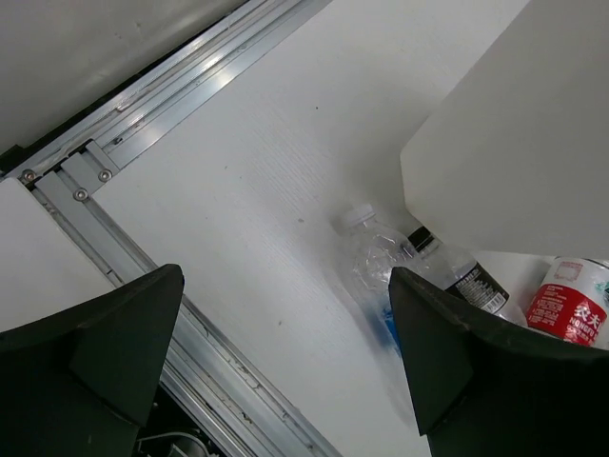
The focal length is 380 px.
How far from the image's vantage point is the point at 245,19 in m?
0.397

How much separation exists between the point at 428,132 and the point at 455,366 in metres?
0.291

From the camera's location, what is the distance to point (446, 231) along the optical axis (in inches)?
14.37

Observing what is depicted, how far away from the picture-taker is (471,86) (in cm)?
26.5

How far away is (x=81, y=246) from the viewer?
0.345m

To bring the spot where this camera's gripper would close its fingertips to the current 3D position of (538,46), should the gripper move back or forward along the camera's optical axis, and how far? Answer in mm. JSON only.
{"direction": "forward", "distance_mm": 49}

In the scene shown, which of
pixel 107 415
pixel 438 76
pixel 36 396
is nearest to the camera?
pixel 36 396

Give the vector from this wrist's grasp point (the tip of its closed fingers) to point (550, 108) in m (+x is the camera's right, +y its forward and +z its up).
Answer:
(0.149, 0.060, 0.087)

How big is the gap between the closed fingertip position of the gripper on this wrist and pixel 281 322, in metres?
0.228

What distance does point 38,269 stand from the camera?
32.8 centimetres

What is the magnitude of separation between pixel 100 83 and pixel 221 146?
0.450ft

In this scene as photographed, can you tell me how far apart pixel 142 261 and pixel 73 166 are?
11.3cm

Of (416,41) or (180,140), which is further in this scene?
(416,41)

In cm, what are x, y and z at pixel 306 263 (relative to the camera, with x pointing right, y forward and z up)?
(1.0, 37.7, -3.1)

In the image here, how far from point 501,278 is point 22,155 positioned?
0.514 m

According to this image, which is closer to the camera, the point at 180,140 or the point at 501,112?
the point at 501,112

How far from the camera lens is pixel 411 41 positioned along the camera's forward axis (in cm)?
42.4

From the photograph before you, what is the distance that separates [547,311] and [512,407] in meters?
0.380

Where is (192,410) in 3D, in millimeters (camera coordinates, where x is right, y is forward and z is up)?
(-97, 345, -166)

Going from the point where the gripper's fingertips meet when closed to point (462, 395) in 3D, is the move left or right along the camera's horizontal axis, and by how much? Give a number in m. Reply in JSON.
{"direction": "right", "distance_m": 0.043}

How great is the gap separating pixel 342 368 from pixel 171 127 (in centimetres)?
29.4

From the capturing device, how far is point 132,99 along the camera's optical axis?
0.368 m

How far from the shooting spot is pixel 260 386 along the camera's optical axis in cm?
35.9

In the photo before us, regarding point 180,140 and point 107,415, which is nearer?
point 107,415

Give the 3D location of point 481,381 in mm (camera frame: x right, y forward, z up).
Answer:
(38, 76, -31)

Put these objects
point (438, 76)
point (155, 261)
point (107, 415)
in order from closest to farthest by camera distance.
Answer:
point (107, 415)
point (155, 261)
point (438, 76)

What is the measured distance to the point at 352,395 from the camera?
0.371m
